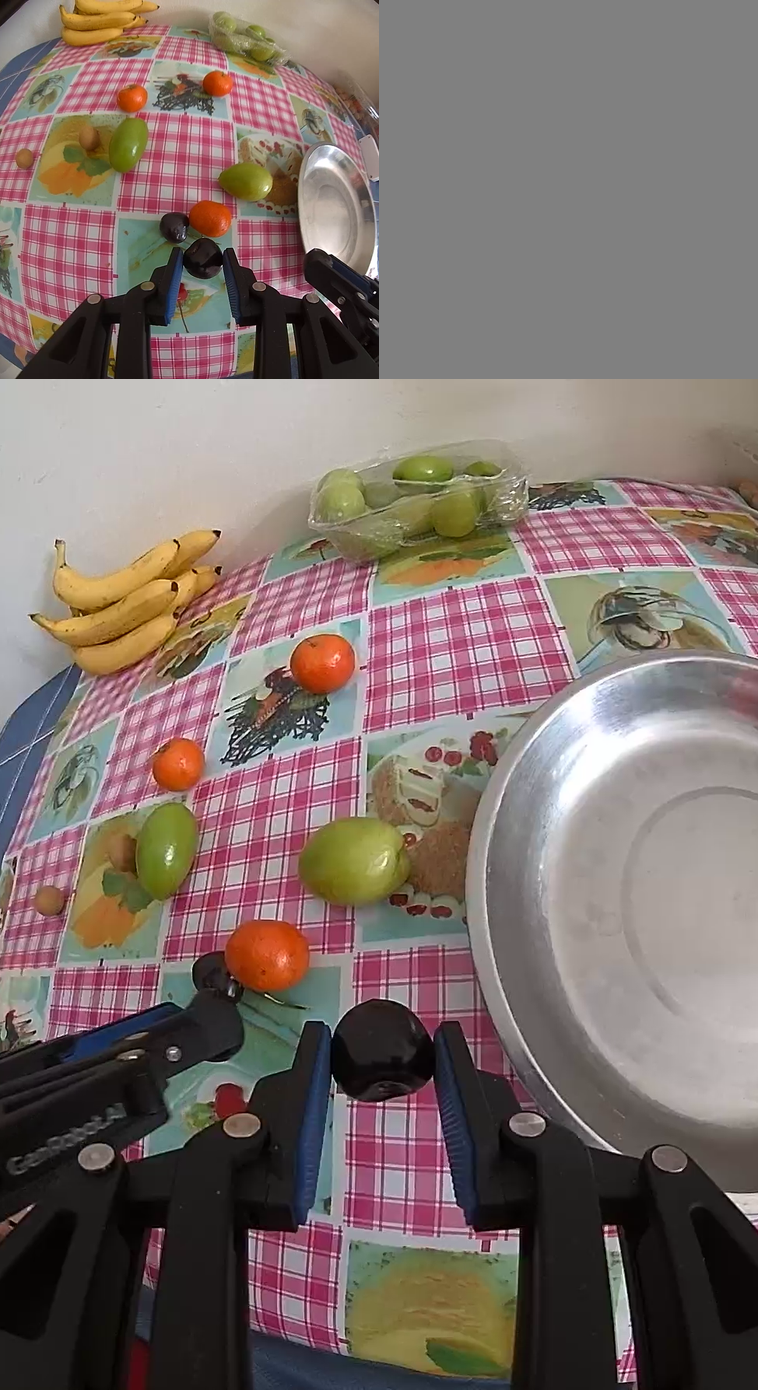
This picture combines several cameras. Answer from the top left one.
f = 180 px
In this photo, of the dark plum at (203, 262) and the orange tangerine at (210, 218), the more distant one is the orange tangerine.
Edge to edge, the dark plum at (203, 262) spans 3 cm.
